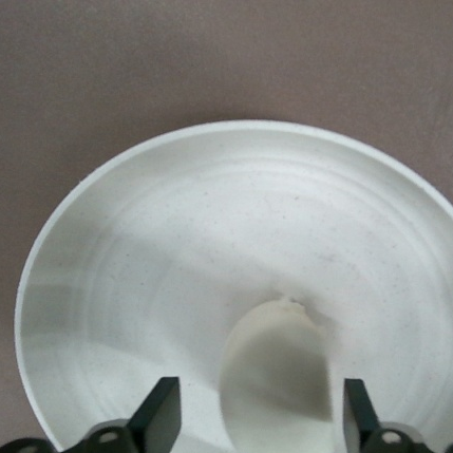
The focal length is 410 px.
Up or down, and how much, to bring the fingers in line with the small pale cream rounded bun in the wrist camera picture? Up 0.8 inches.
